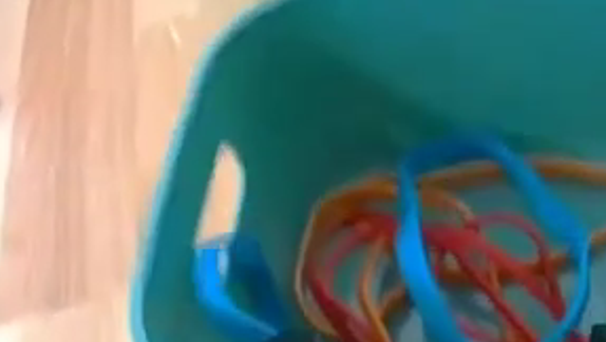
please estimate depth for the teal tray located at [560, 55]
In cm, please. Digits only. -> 15.7
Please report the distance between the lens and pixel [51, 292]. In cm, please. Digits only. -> 20.1
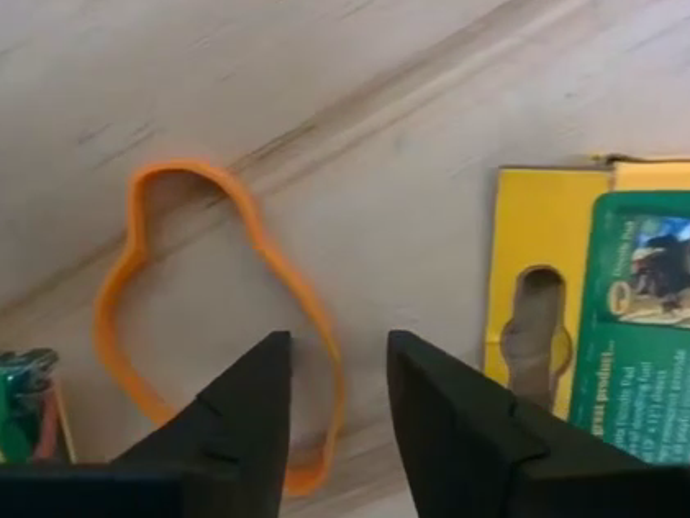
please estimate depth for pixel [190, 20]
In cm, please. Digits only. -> 8.9
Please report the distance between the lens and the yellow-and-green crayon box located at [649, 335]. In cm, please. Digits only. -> 10.4
